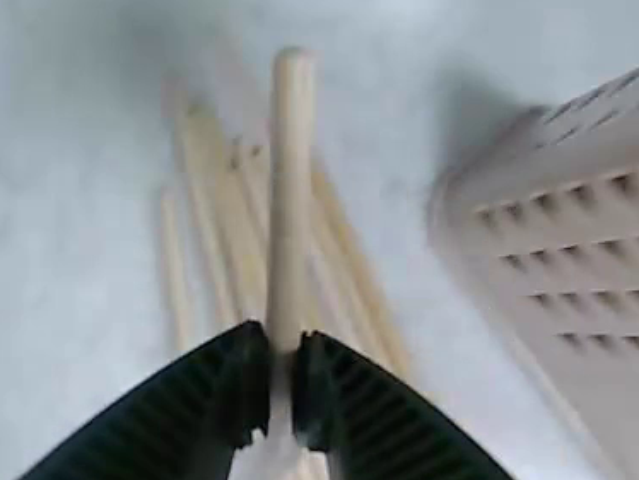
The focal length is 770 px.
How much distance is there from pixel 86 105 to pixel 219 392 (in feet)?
0.482

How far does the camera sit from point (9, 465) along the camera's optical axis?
22.4cm

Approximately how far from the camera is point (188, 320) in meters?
0.241

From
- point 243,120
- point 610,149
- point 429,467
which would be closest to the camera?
point 429,467

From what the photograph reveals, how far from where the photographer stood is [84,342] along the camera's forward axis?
0.232 metres

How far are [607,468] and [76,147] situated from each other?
212 mm

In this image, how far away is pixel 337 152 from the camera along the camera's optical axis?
25.8 cm

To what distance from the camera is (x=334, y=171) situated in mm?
257

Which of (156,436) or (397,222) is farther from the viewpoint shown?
(397,222)

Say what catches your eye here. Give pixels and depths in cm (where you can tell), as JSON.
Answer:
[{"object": "loose chopsticks", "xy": [204, 228], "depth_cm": 24.4}, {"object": "single chopstick", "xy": [291, 159]}]

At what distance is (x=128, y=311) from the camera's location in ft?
0.775

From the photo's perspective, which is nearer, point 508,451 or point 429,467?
point 429,467

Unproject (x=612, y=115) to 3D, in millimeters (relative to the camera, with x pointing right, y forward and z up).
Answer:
(73, 192, 31)

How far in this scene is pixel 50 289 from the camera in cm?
23.0

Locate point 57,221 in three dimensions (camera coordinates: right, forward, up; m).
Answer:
(-0.079, 0.232, 0.006)

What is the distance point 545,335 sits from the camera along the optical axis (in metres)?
0.256

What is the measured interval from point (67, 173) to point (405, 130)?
113 mm
